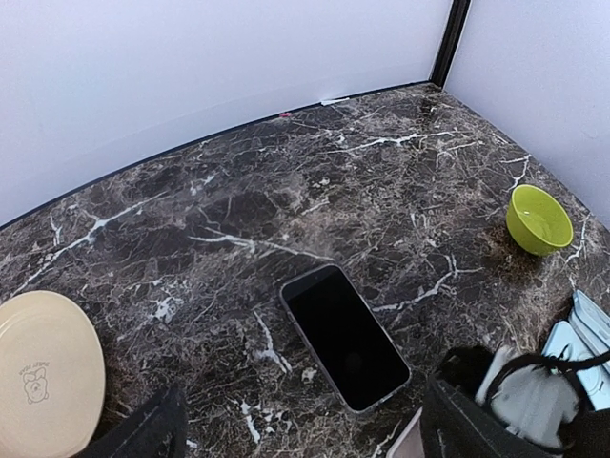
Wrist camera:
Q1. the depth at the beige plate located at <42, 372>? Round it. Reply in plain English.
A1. The depth of the beige plate located at <42, 372> is 25 cm.

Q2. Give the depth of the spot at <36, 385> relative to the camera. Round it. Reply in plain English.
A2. Looking through the camera, the spot at <36, 385> is about 24 cm away.

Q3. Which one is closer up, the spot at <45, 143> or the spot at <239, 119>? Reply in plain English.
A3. When the spot at <45, 143> and the spot at <239, 119> are compared by distance to the camera, the closer is the spot at <45, 143>.

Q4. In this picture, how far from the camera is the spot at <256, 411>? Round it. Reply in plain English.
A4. The distance between the camera and the spot at <256, 411> comes out to 26 cm.

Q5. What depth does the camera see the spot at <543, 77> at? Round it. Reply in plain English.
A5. The camera is separated from the spot at <543, 77> by 50 cm.

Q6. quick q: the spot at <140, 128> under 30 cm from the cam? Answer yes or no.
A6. no

